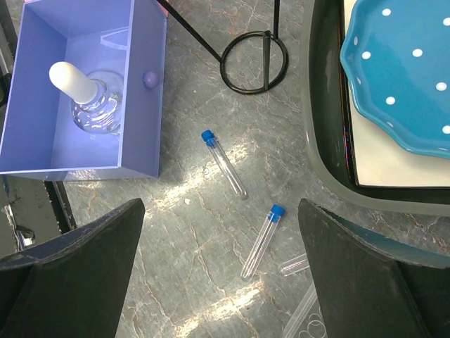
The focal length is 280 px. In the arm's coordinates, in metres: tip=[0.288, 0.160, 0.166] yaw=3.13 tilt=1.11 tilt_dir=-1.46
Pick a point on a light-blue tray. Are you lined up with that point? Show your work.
Light-blue tray: at (396, 49)
Where the gripper would land, going straight down: (256, 221)
Offset right in the picture ≈ 0.137 m
Offset up in the picture ≈ 0.145 m
Picture right, in the arm's axes = (cos(yaw), sin(yaw)) = (cos(3.13), sin(3.13)) = (-1.000, 0.012)
Picture up, in the arm's axes = (-sin(yaw), cos(yaw)) = (-0.012, -1.000)
Move = offset right × picture right + offset up × picture up = 0.137 × (-1.000, 0.012) + 0.145 × (-0.012, -1.000) = (-0.139, -0.143) m
Target = tip + move = (0.288, 0.160) + (-0.139, -0.143) = (0.149, 0.017) m
Distance to move = √((-0.139)² + (-0.143)²) = 0.199 m
Lined up (within 0.02 m)? 0.199 ≥ 0.02, so no
